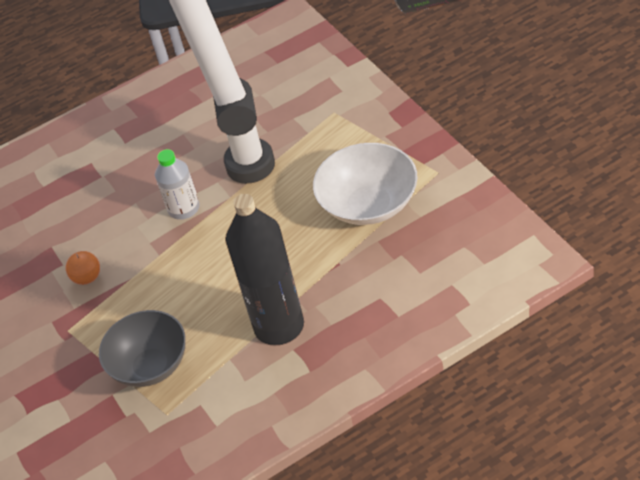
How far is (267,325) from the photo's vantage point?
2.014m

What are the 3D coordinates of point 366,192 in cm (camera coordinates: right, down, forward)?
(8.4, -8.6, 224.5)

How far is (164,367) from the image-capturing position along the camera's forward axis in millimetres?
2055

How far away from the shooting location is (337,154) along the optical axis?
2.245 m

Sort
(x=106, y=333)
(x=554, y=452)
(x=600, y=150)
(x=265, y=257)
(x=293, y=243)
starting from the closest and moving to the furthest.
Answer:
(x=265, y=257)
(x=106, y=333)
(x=293, y=243)
(x=554, y=452)
(x=600, y=150)

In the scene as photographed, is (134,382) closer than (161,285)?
Yes

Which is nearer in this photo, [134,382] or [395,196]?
[134,382]

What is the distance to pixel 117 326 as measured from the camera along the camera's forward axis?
2069 mm

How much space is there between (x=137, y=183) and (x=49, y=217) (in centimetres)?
17.7

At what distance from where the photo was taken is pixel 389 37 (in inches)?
150.35

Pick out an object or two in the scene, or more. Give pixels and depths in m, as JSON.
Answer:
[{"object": "bowl", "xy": [365, 183], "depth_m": 2.259}]

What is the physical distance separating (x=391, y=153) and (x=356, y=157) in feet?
0.217

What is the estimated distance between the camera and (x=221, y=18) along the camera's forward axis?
4.000 metres

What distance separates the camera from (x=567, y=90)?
355.5 cm

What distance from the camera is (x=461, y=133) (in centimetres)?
350.5

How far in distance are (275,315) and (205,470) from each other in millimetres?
269

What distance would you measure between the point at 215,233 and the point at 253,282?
1.085ft

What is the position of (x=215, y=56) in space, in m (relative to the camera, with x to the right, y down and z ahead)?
(-0.177, -0.311, 2.095)
